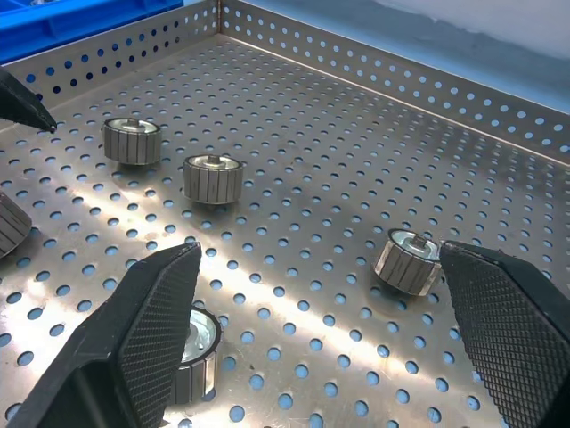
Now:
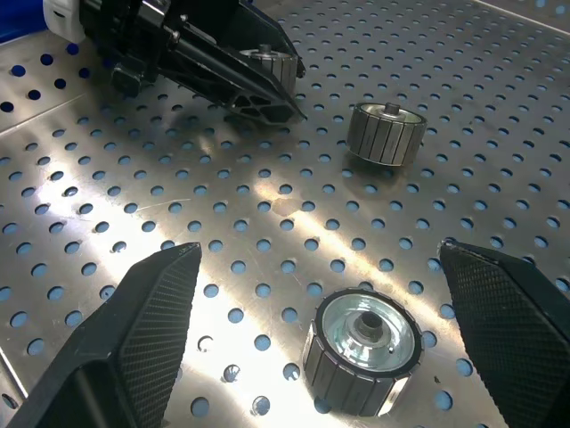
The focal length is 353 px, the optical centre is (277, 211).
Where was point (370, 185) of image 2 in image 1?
[206, 221]
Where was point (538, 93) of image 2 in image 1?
[344, 135]
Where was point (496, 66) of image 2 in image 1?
[315, 117]
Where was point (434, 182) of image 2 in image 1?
[259, 213]
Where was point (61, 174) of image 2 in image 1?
out of view
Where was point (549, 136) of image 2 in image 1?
[350, 168]
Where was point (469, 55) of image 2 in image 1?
[295, 109]
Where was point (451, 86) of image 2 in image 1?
[278, 135]
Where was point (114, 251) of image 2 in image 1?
out of view
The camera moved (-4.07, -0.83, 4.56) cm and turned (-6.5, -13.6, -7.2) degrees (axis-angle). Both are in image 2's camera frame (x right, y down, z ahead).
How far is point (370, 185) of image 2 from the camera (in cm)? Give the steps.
Same point in image 1: (206, 221)
Lens distortion: small
Without the rotation = (206, 221) rotated by (6.5, 13.6, 7.2) degrees = (292, 177)
Shift in x = 292 - 370 = -78 px
Pixels from centre = 292 - 277 = 15 px
Depth = (focal length · move right - pixels from centre · move ahead) / shift = (353 · (-4.07) - 15 · 4.56) / (-78) = (-1436.71 - 68.4) / (-78) = -1505.11 / (-78) = 19.3 cm
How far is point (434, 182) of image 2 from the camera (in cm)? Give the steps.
Same point in image 1: (259, 213)
Lens distortion: small
Without the rotation = (259, 213) rotated by (6.5, 13.6, 7.2) degrees = (346, 175)
Shift in x = 346 - 434 = -88 px
Pixels from centre = 346 - 277 = 69 px
Depth = (focal length · move right - pixels from centre · move ahead) / shift = (353 · (-4.07) - 69 · 4.56) / (-88) = (-1436.71 - 314.64) / (-88) = -1751.35 / (-88) = 19.9 cm
